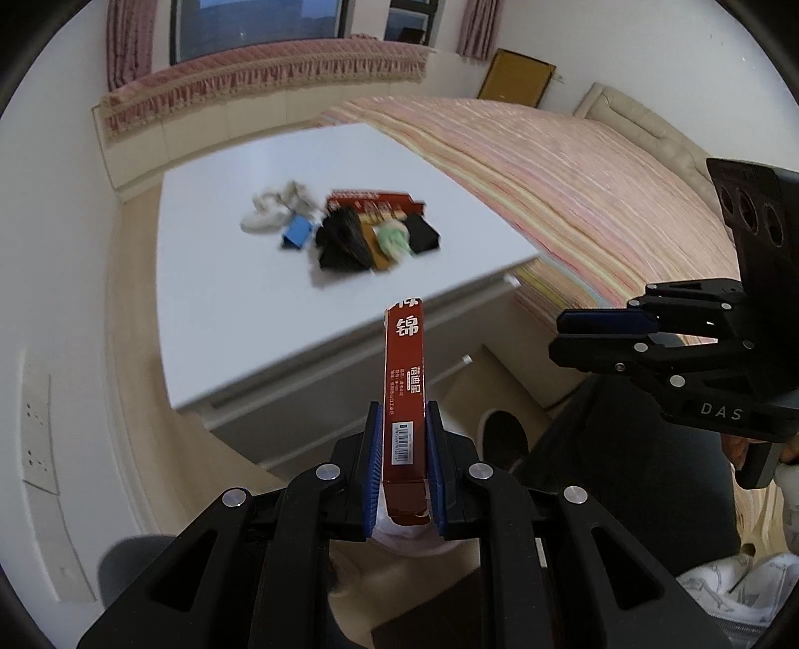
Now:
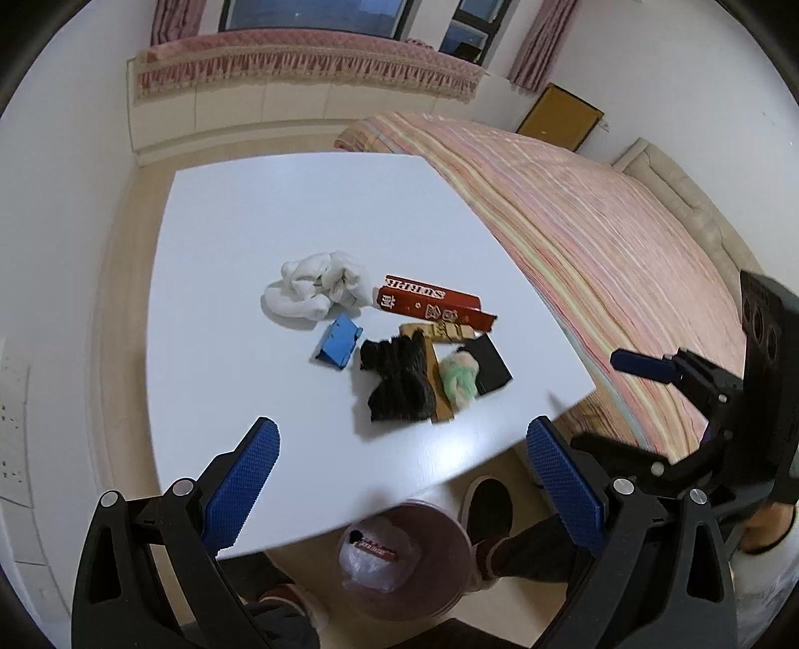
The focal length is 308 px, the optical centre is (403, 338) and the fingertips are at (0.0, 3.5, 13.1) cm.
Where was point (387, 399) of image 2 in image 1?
[328, 248]
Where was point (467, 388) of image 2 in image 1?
[399, 243]
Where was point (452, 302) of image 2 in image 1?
[385, 199]
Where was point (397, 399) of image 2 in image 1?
[334, 243]
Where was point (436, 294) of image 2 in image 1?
[371, 196]
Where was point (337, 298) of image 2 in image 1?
[294, 206]
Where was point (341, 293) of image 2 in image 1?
[296, 201]
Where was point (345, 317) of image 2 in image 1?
[301, 218]
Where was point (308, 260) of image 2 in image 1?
[271, 187]
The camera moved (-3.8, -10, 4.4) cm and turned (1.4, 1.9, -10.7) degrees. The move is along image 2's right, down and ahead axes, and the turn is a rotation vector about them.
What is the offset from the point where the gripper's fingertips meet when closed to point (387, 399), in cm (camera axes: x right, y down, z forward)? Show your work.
Same point in image 1: (328, 248)
Lens distortion: small
Without the rotation = (328, 248) rotated by (-1.4, -1.9, 10.7) degrees = (335, 242)
Shift in y = 242 - 399 = -157 px
Pixels from centre = 242 - 338 = -96 px
Depth = (focal length * move down - pixels from centre * move ahead) / shift = (308 * (-10) - (-96) * 4.4) / (-157) = (-3080 - (-422.4)) / (-157) = -2657.6 / (-157) = 16.9 cm
Right of the camera = (x - centre x) * depth / focal length = (387 - 403) * 16.9 / 308 = -0.9 cm
Down from the camera = (y - centre y) * depth / focal length = (399 - 338) * 16.9 / 308 = 3.3 cm
Offset = (right, down, depth) - fingertips = (-0.9, 3.3, 16.9) - (0.0, 3.5, 13.1) = (-0.9, -0.2, 3.8) cm
Between the fingers? no
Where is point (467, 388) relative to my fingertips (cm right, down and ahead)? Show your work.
Same point in image 1: (399, 243)
Lens distortion: small
Without the rotation = (399, 243) rotated by (-1.4, -1.9, 10.7) degrees = (406, 251)
Shift in y = 251 - 388 = -137 px
Pixels from centre = 251 - 338 = -87 px
Depth = (focal length * move down - pixels from centre * move ahead) / shift = (308 * (-10) - (-87) * 4.4) / (-137) = (-3080 - (-382.8)) / (-137) = -2697.2 / (-137) = 19.7 cm
Right of the camera = (x - centre x) * depth / focal length = (467 - 403) * 19.7 / 308 = 4.1 cm
Down from the camera = (y - centre y) * depth / focal length = (388 - 338) * 19.7 / 308 = 3.2 cm
Offset = (right, down, depth) - fingertips = (4.1, 3.2, 19.7) - (0.0, 3.5, 13.1) = (4.1, -0.3, 6.6) cm
Between the fingers? no
